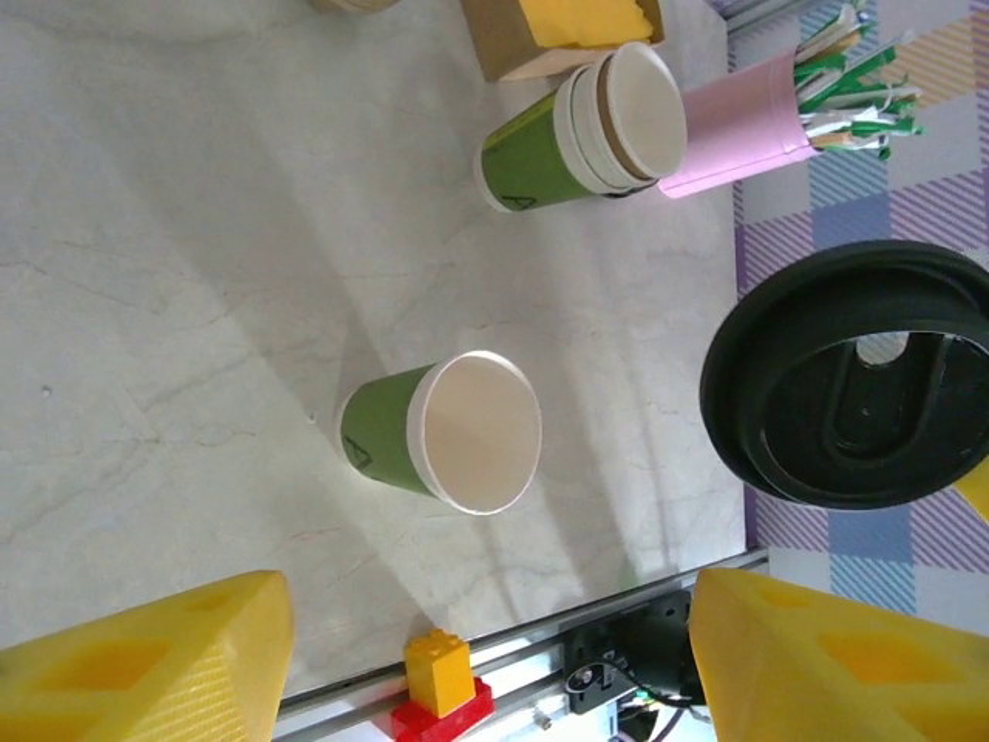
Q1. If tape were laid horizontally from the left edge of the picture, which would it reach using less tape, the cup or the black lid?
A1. The cup

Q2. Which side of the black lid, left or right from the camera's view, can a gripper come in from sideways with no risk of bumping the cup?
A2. Right

